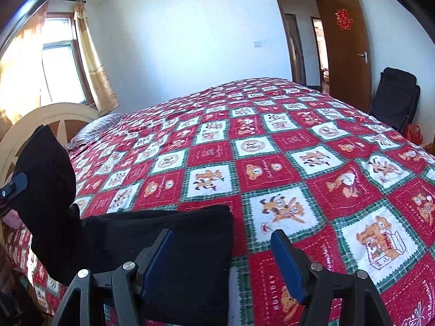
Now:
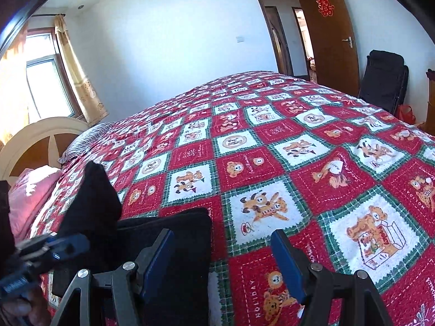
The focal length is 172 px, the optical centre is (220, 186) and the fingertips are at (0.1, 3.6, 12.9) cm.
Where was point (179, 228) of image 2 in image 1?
[197, 224]
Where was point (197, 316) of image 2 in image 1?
[215, 309]
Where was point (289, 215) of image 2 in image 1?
[305, 218]
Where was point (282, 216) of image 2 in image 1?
[299, 219]
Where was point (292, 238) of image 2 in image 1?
[309, 239]
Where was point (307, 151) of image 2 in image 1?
[322, 162]
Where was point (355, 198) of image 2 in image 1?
[364, 208]
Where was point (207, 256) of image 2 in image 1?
[227, 251]
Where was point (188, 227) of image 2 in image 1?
[207, 223]
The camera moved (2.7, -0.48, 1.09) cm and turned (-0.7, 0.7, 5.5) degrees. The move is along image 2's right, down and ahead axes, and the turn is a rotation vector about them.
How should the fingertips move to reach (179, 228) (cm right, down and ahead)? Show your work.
In image 1: (197, 224)
Lens distortion: too large to triangulate
Depth ≈ 18.2 cm
Right of the camera ≈ -4.6 cm
Down from the camera ≈ 4.7 cm
From the fingertips = (right, down, depth) - fingertips = (-4.6, 4.7, 18.2) - (0.1, 3.6, 12.9) = (-4.7, 1.1, 5.3) cm
Between the fingers? no
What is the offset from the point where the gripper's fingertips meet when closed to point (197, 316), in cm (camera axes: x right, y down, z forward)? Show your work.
In image 1: (215, 309)
Lens distortion: too large to triangulate
Depth ≈ 11.9 cm
Right of the camera ≈ -2.1 cm
Down from the camera ≈ 11.6 cm
From the fingertips = (right, down, depth) - fingertips = (-2.1, 11.6, 11.9) - (0.1, 3.6, 12.9) = (-2.2, 8.0, -1.0) cm
Between the fingers? no
